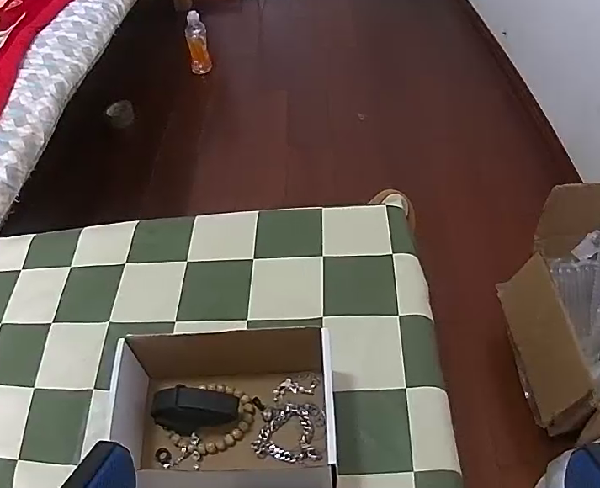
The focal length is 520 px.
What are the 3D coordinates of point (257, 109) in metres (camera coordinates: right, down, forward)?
(-0.138, -0.420, 1.586)

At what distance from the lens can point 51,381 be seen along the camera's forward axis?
48.9cm

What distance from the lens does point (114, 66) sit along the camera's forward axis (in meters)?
1.887

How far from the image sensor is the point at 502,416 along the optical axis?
877 millimetres

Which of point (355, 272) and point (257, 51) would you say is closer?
point (355, 272)

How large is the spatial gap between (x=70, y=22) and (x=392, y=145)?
36.40 inches

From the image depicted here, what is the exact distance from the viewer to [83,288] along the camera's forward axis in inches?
22.40

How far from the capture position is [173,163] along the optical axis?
1.438 metres

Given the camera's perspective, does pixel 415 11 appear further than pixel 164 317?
Yes

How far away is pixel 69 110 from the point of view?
1697 mm

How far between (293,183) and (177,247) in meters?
0.768

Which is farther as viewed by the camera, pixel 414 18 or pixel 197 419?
pixel 414 18

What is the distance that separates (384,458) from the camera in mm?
416

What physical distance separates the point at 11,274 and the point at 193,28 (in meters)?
1.313

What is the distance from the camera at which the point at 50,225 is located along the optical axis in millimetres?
1308

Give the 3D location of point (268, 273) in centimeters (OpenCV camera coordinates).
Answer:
(-3.5, 3.1, 56.2)

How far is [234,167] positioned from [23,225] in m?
0.621

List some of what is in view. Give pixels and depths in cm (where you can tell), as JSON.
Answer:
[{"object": "wooden bead bracelet", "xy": [231, 433]}, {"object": "shallow cardboard box", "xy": [124, 390], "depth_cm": 41.8}, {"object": "black case", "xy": [193, 404], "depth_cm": 41.3}, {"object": "small dark ring", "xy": [163, 454]}, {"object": "silver chain", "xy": [289, 433]}]
